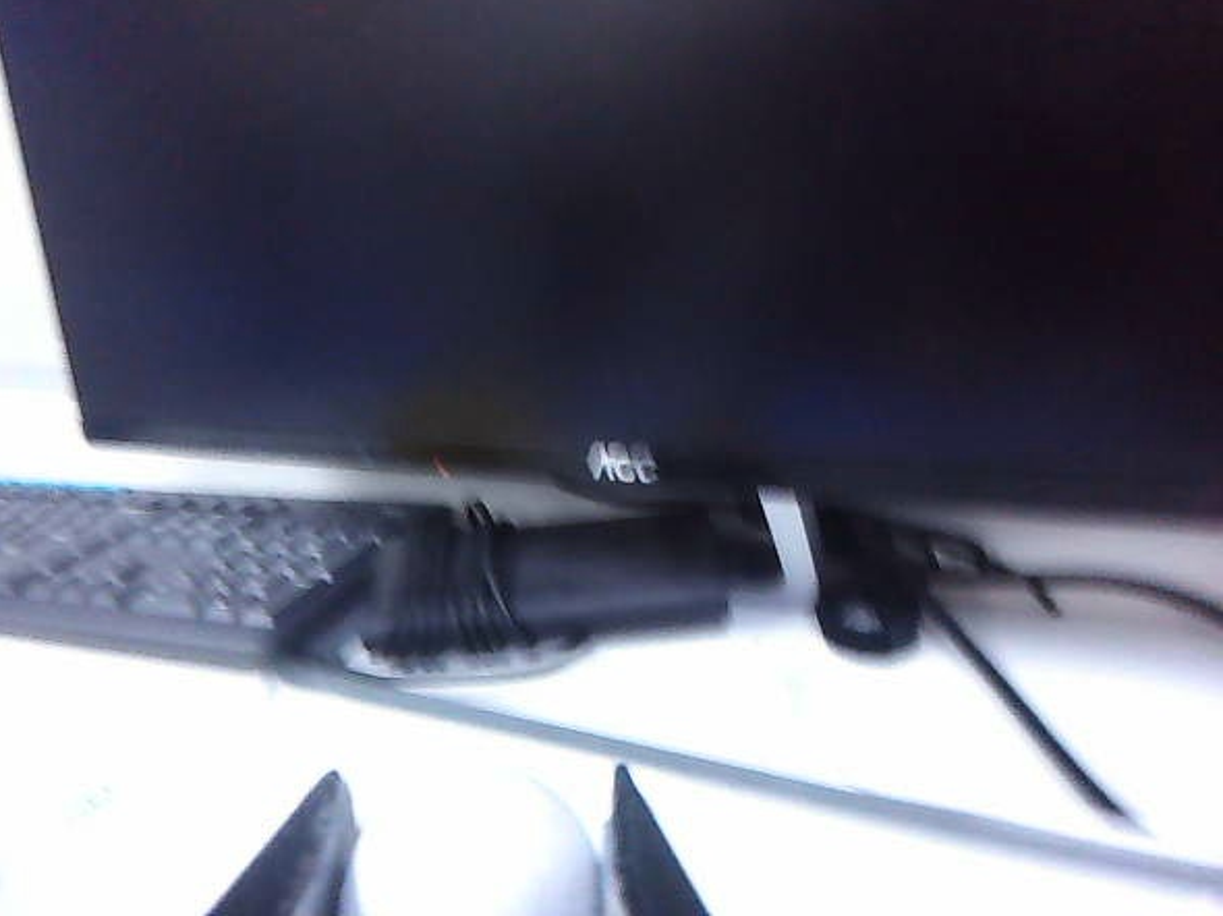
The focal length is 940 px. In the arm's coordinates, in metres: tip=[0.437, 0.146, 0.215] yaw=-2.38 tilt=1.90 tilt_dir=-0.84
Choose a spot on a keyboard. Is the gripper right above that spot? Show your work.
Keyboard: pixel (175, 575)
Where the gripper would land: below the picture
Error right in the picture ≈ -0.180 m
Error up in the picture ≈ 0.304 m
Picture right, in the arm's axes = (cos(yaw), sin(yaw)) = (cos(-2.38), sin(-2.38)) = (-0.724, -0.690)
Picture up, in the arm's axes = (-sin(yaw), cos(yaw)) = (0.690, -0.724)
Move = error right × picture right + error up × picture up = -0.180 × (-0.724, -0.690) + 0.304 × (0.690, -0.724) = (0.340, -0.096) m
Target = tip + move = (0.437, 0.146) + (0.340, -0.096) = (0.777, 0.050) m
Distance to move = √(0.340² + (-0.096)²) = 0.353 m
Lined up (within 0.02 m)? 0.353 ≥ 0.02, so no
